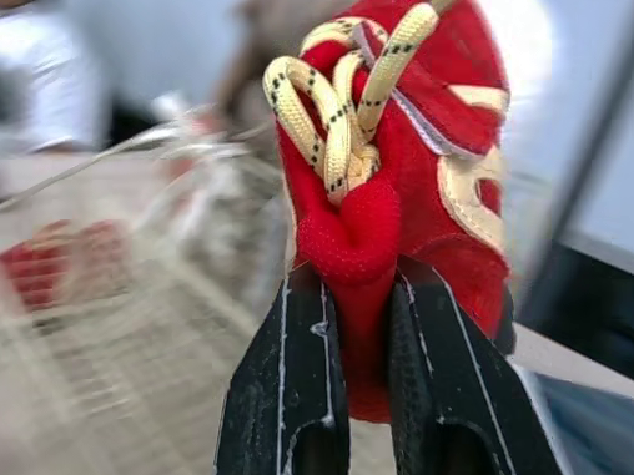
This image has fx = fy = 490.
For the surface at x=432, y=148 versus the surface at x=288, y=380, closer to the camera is the surface at x=288, y=380.
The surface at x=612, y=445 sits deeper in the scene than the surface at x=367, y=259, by 32.8 cm.
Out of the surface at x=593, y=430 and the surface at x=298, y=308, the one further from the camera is the surface at x=593, y=430.
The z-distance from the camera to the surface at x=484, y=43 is 12.5 cm.
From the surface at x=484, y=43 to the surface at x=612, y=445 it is 40.6 cm.
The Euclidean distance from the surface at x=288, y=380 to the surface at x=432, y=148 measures 6.4 cm.
